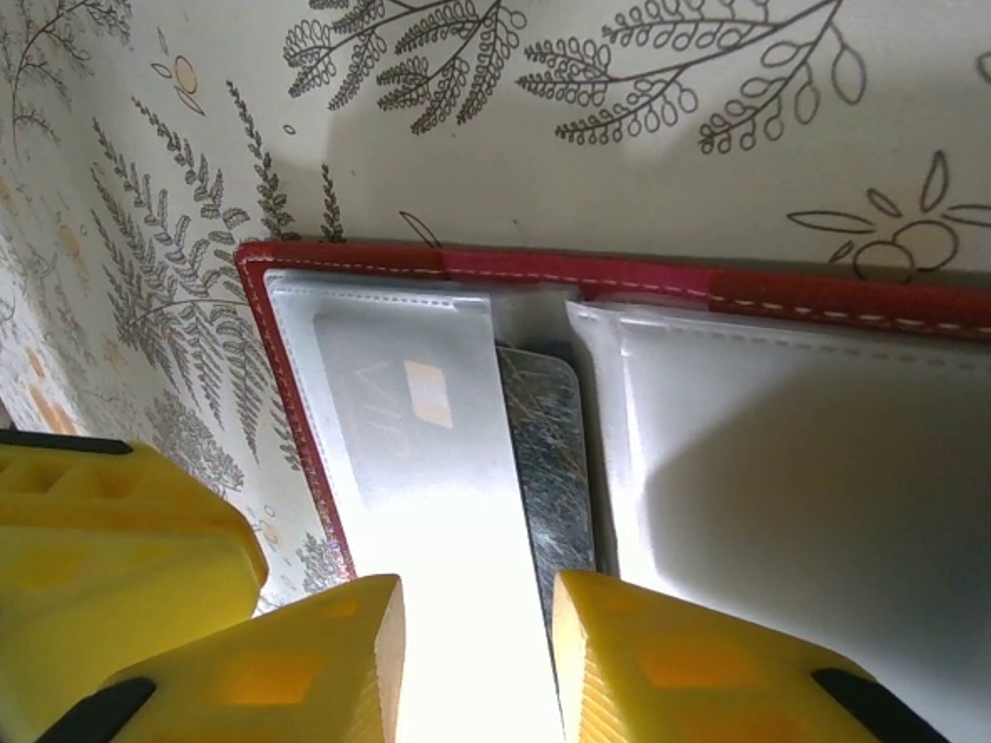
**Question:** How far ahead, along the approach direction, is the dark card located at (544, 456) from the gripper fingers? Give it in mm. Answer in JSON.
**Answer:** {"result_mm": 9}

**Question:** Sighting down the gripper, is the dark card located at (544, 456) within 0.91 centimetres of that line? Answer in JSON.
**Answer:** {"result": false}

